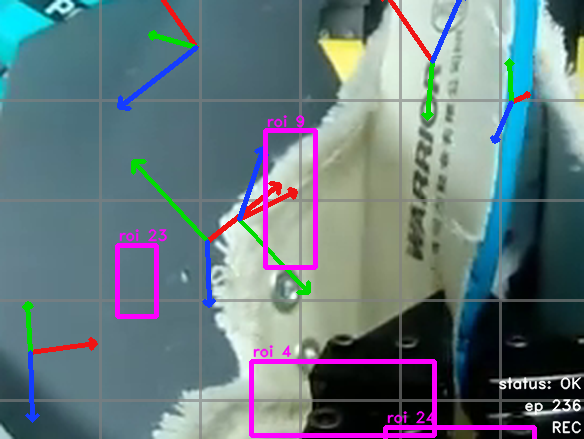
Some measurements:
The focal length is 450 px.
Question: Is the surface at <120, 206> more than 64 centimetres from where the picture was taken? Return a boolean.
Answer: False

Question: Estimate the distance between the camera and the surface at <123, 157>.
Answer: Approximately 26.6 centimetres.

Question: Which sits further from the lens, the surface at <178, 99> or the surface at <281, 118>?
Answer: The surface at <178, 99> is further away.

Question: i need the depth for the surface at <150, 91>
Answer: About 26.3 centimetres from the camera.

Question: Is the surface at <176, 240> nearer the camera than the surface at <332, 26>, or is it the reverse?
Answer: The surface at <332, 26>, by the look of it.

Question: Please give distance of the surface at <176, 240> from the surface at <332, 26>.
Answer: Just about 13.4 centimetres.

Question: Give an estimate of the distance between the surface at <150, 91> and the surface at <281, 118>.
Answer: Around 10.1 centimetres.

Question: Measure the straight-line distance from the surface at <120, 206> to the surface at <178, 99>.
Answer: It comes to 7.2 centimetres.

